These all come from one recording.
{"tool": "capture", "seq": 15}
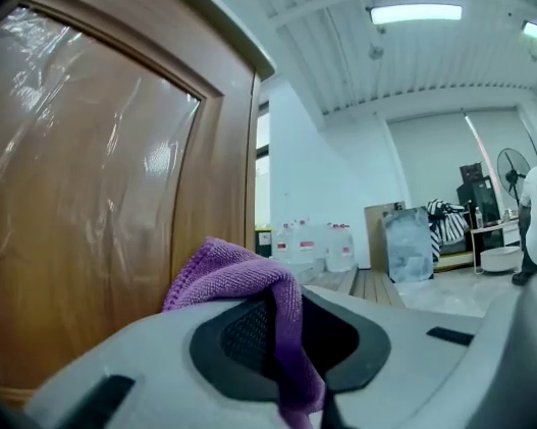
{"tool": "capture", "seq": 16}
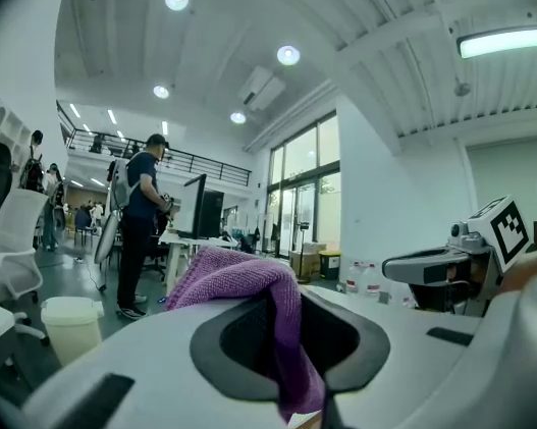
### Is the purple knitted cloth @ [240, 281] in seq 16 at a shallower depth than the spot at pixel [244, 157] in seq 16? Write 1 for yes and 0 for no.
1

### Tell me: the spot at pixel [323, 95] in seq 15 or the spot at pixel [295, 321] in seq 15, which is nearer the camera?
the spot at pixel [295, 321] in seq 15

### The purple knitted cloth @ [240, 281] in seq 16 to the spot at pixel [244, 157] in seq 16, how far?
roughly 7.05 m

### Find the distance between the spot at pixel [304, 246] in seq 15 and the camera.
roughly 1.72 m

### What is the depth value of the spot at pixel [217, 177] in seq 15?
roughly 0.10 m

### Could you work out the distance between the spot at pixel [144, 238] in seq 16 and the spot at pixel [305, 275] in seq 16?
roughly 2.62 m

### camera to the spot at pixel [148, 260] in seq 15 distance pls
roughly 0.08 m

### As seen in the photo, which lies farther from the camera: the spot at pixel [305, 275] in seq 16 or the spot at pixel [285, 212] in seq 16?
the spot at pixel [285, 212] in seq 16

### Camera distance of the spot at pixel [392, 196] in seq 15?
roughly 1.86 m

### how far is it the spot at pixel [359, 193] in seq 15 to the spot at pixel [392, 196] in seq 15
roughly 0.52 m

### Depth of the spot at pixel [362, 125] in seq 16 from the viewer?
roughly 2.71 m

